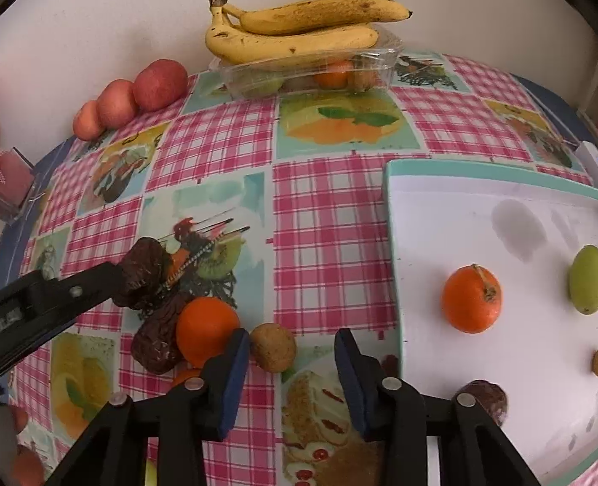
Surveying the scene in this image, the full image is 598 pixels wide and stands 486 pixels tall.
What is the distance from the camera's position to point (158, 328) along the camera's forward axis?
0.123 metres

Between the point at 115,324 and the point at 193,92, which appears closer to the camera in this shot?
the point at 115,324

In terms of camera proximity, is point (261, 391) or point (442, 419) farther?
point (261, 391)

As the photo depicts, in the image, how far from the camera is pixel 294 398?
12.2 centimetres

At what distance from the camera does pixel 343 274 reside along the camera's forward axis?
149 mm

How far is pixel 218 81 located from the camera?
286mm

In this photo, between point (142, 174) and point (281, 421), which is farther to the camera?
point (142, 174)

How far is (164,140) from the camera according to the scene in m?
0.236

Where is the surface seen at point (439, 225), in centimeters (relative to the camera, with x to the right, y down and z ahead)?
(9.0, -1.3, 14.8)

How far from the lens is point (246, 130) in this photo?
0.697 ft

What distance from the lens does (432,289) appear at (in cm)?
13.3

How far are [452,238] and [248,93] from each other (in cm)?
22.9

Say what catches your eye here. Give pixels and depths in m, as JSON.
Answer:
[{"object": "white tray", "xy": [480, 182], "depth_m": 0.145}, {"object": "small brown fruit", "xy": [272, 346], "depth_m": 0.115}, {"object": "checked tablecloth", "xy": [324, 215], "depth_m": 0.167}, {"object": "orange", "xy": [206, 329], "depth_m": 0.112}]

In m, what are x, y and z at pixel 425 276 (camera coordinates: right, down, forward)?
(0.074, 0.018, 0.136)

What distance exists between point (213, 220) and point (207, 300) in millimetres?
73

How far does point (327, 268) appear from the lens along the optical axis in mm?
152

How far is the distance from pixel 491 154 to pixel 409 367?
184mm

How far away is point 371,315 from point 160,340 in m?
0.119
